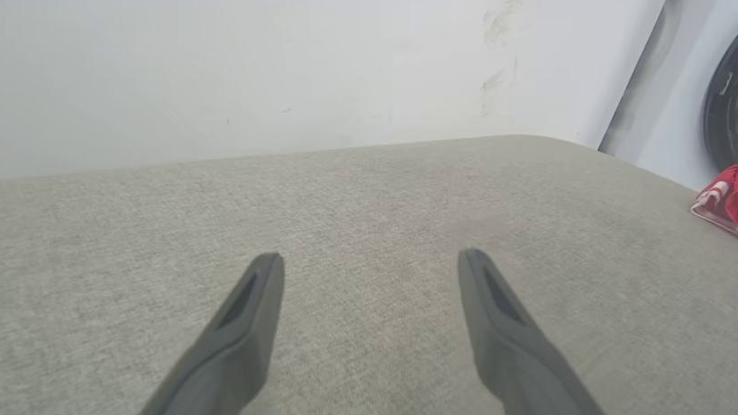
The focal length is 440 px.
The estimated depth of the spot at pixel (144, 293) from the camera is 6.8 inches.
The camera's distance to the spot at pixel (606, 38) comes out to 34.4 inches.
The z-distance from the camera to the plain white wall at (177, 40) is 17.3 inches.
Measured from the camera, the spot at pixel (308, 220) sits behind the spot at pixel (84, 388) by 4.6 inches.
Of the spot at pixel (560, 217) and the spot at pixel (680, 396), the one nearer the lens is the spot at pixel (680, 396).
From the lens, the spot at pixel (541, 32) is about 29.9 inches away.
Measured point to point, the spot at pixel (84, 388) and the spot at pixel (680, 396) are 8.5 inches apart.
